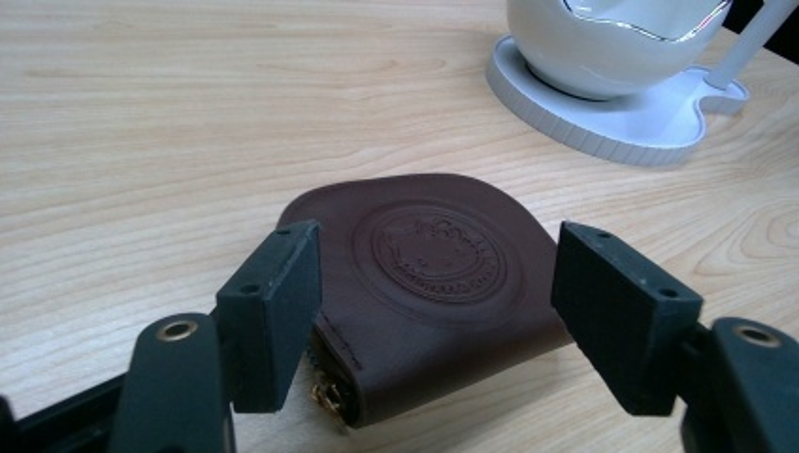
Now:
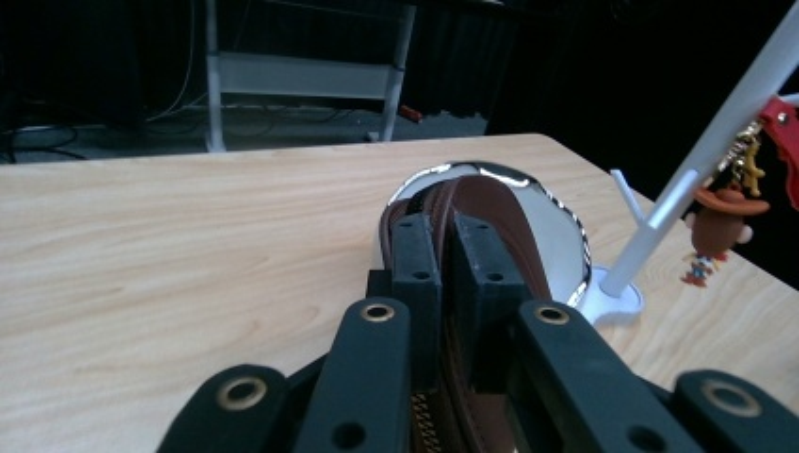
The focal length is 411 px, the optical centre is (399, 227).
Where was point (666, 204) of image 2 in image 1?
out of view
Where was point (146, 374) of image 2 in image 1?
[313, 76]
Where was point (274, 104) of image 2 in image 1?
out of view
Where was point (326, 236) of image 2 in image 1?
[439, 20]
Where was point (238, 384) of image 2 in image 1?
on the gripper
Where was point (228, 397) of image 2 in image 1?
on the gripper
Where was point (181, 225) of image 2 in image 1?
out of view
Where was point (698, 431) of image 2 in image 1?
on the gripper
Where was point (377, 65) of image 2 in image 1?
out of view
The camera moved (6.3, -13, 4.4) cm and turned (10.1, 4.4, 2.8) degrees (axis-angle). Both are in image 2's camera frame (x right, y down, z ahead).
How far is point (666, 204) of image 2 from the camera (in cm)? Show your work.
Match in image 1: out of view, so can't triangulate
Depth by eye ≈ 28.2 cm
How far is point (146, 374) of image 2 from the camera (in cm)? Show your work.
Match in image 1: (313, 76)
Lens distortion: small
Without the rotation = (313, 76) rotated by (-10.1, -4.4, -2.8) degrees = (279, 157)
Shift in y = 157 - 374 = -217 px
Pixels from centre = 157 - 227 = -70 px
Depth = (focal length · move down - pixels from centre · move ahead) / shift = (411 · (-13) - (-70) · 4.4) / (-217) = (-5343 - (-308)) / (-217) = -5035 / (-217) = 23.2 cm
